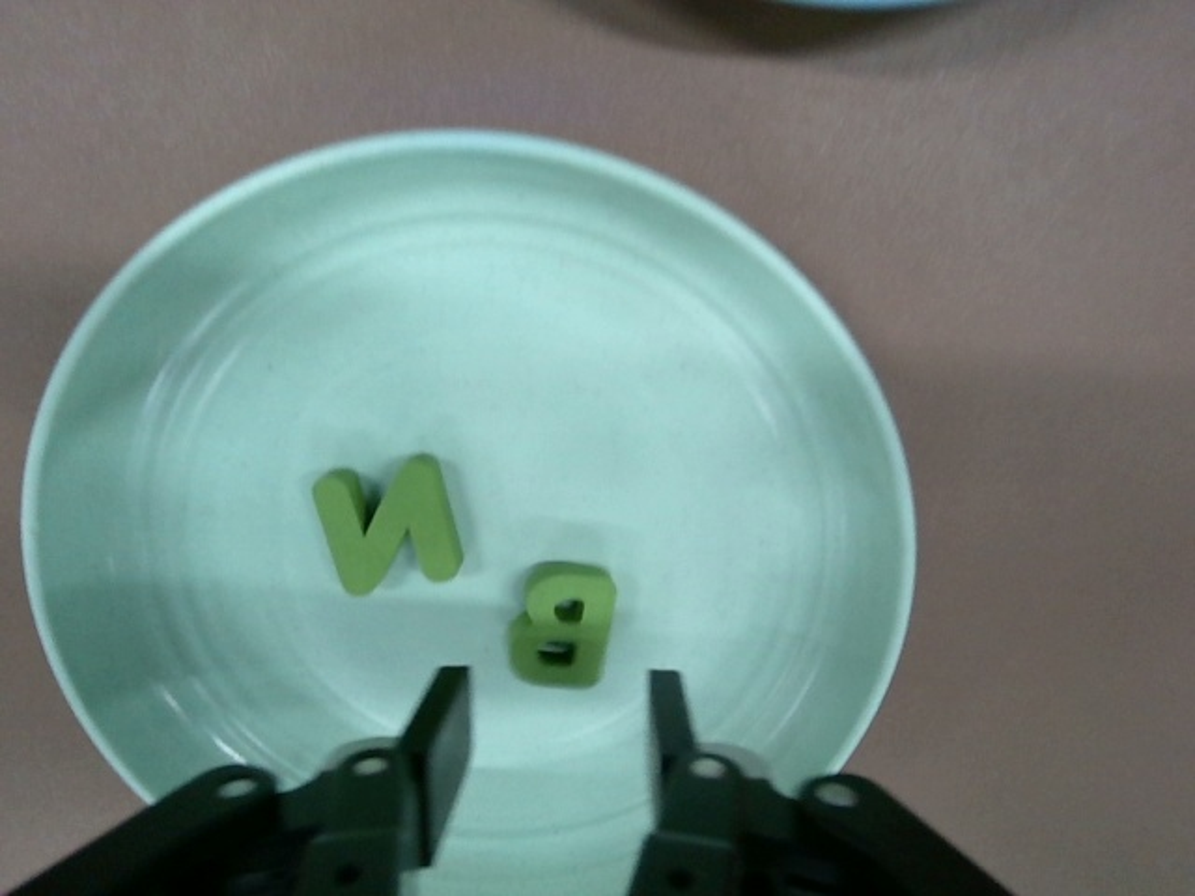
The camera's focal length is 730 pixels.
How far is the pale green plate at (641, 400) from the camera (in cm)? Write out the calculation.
True size ≈ 18.7 cm
Edge pixels: (58, 364), (895, 658)
Size in pixels = √((895 - 58)² + (658 - 364)²) = 887 px
Depth = focal length · true size / size in pixels = 730 · 18.7 / 887 = 15.4 cm
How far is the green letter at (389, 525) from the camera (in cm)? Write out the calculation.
True size ≈ 3.0 cm
Edge pixels: (327, 537), (450, 514)
Size in pixels = √((450 - 327)² + (537 - 514)²) = 125 px
Depth = focal length · true size / size in pixels = 730 · 3.0 / 125 = 17.5 cm
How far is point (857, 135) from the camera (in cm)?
15.9
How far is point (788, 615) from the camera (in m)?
0.183
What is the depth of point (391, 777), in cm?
11.3
